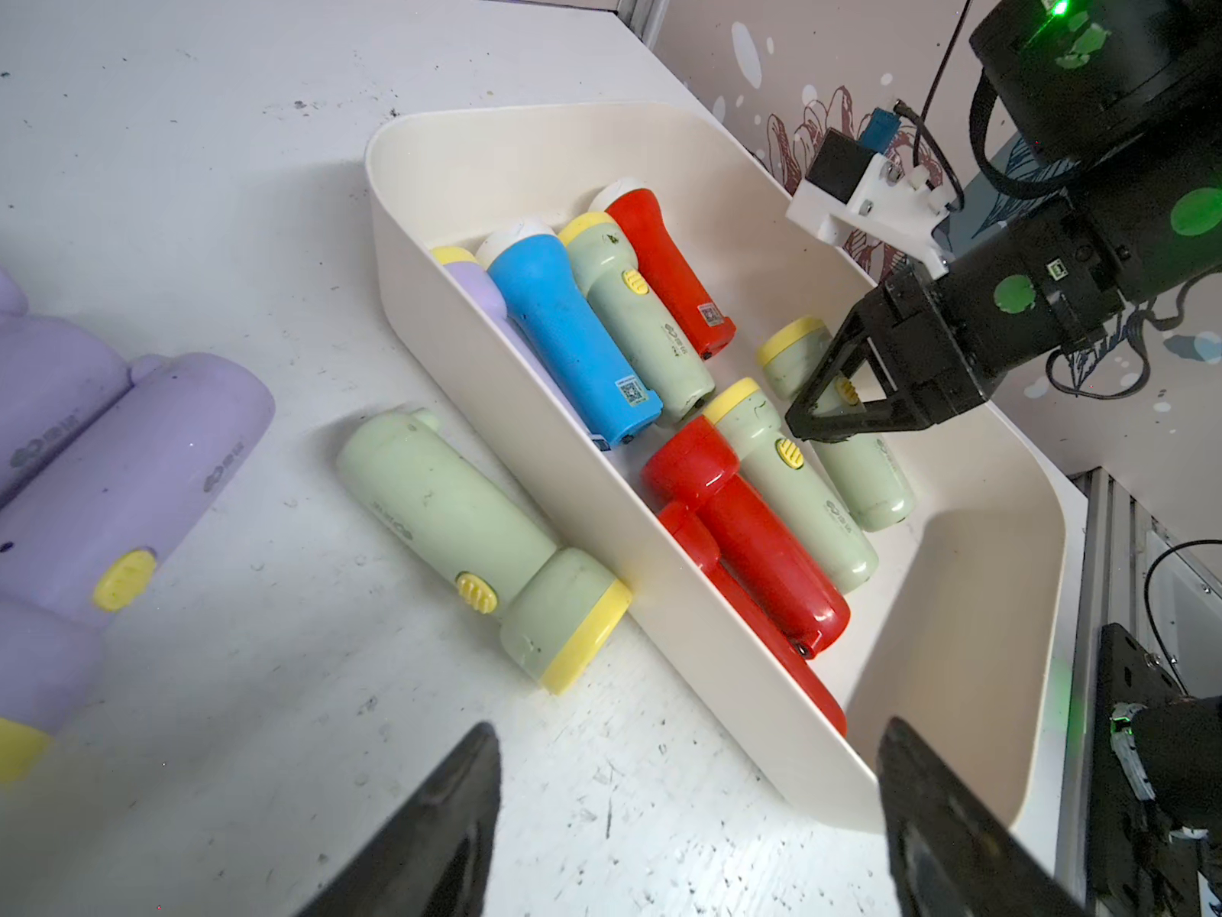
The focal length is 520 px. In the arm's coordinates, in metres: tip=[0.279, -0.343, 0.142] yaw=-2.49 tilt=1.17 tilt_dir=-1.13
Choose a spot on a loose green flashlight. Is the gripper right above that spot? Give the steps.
Loose green flashlight: at (466, 548)
Where the gripper would land: (530, 805)
Offset right in the image ~ -0.044 m
Offset up in the image ~ 0.070 m
Image right, in the arm's axes = (cos(yaw), sin(yaw)) = (cos(-2.49), sin(-2.49)) = (-0.795, -0.606)
Image up, in the arm's axes = (-sin(yaw), cos(yaw)) = (0.606, -0.795)
Move = offset right * image right + offset up * image up = -0.044 * (-0.795, -0.606) + 0.070 * (0.606, -0.795) = (0.077, -0.029) m
New position = tip + move = (0.279, -0.343) + (0.077, -0.029) = (0.356, -0.372) m
Length of the move = sqrt(0.077**2 + (-0.029)**2) = 0.082 m
Lined up (within 0.02 m)? 0.082 >= 0.02, so no
